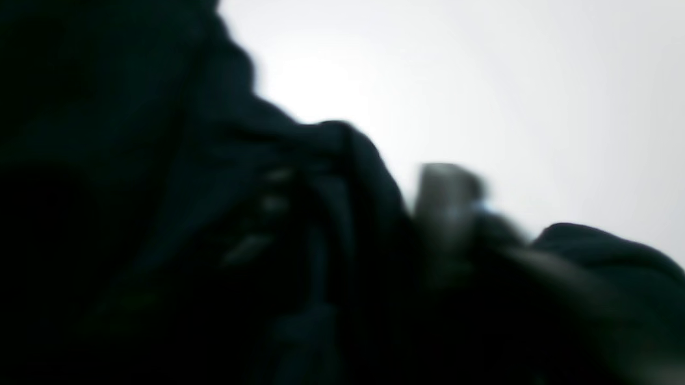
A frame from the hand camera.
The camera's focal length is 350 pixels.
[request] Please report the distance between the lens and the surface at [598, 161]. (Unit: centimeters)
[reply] Roughly 17.8 cm
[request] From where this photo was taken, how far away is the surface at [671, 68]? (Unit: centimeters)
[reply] Roughly 22.3 cm
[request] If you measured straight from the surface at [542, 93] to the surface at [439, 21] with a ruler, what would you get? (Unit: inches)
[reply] Roughly 2.6 in
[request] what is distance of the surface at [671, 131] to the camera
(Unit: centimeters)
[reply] Roughly 20.8 cm
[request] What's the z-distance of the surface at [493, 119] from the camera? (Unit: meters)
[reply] Roughly 0.160 m
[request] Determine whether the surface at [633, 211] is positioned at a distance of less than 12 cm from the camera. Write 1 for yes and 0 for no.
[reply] 0
